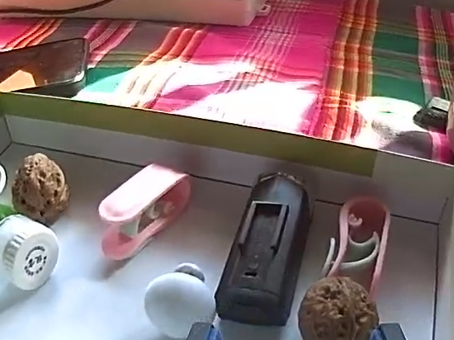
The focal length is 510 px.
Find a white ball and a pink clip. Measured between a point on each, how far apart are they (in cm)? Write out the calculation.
White ball: at (177, 299), depth: about 17.0 cm
Pink clip: at (136, 210), depth: about 19.3 cm
Difference in the image plane: about 3.8 cm
Depth difference = 19.3 - 17.0 = 2.3 cm
Straight-line distance = sqrt(difference in the image plane^2 + depth difference^2) = sqrt(3.8^2 + 2.3^2) = 4.4 cm
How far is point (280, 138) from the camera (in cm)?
21.8
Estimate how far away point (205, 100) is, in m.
0.30
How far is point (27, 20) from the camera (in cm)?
40.0
